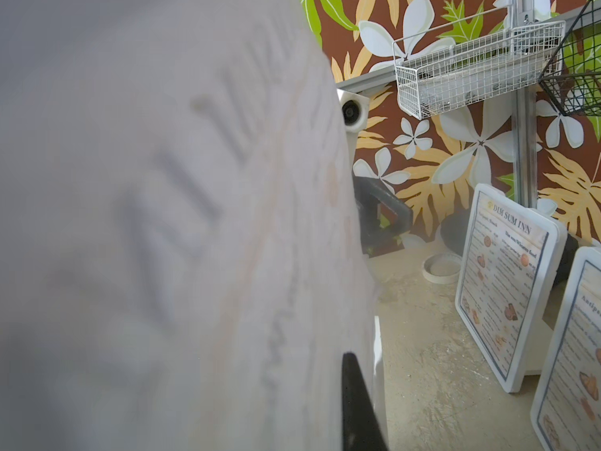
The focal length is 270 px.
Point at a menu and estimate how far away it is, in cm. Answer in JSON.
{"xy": [509, 237], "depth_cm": 33.9}
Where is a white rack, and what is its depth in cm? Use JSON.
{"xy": [490, 65], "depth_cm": 48.1}
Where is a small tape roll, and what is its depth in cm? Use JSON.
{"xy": [442, 257], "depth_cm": 62.6}
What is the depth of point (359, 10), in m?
0.582
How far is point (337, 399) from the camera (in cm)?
7.4
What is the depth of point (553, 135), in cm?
60.4
